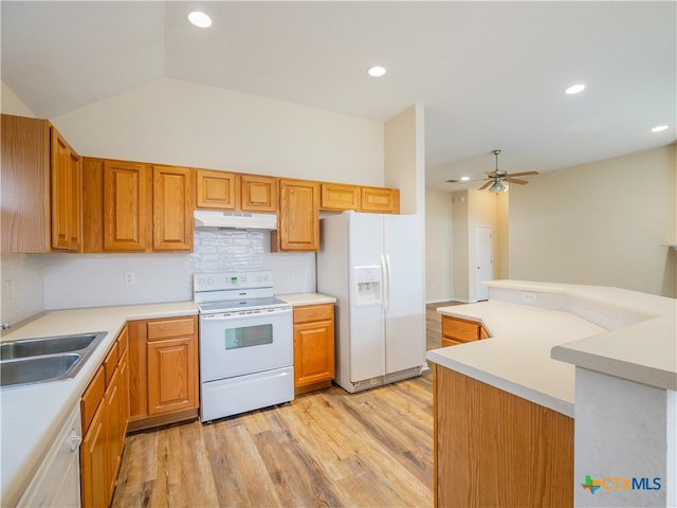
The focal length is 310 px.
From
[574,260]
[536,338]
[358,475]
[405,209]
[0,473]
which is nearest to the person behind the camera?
[0,473]

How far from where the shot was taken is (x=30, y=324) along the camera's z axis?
6.59ft

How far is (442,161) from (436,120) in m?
1.85

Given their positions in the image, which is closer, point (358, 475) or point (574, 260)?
point (358, 475)

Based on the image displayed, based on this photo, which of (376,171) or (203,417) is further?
(376,171)

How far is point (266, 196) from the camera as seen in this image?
3016mm

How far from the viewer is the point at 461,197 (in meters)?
7.95

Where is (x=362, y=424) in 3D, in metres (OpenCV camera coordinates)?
(0.19, 1.35, 2.48)

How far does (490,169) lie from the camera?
20.2 ft

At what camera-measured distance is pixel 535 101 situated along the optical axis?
11.0 feet

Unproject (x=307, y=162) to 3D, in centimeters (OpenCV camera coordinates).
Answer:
(-35, -104, 357)

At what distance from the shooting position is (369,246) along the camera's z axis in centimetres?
305

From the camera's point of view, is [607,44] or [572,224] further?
[572,224]

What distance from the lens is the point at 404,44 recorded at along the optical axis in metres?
2.41

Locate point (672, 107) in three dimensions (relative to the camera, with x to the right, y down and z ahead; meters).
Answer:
(3.75, -1.65, 3.52)

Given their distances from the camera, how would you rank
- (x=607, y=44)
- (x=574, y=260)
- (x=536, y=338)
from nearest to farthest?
(x=536, y=338), (x=607, y=44), (x=574, y=260)

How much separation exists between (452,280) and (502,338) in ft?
22.9

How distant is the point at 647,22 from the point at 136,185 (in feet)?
13.0

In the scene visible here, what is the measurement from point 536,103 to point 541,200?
3705 millimetres

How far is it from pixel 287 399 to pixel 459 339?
5.19 ft

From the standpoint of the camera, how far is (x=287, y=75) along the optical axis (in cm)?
287

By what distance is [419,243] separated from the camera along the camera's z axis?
334 centimetres

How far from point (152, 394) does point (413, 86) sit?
349 centimetres
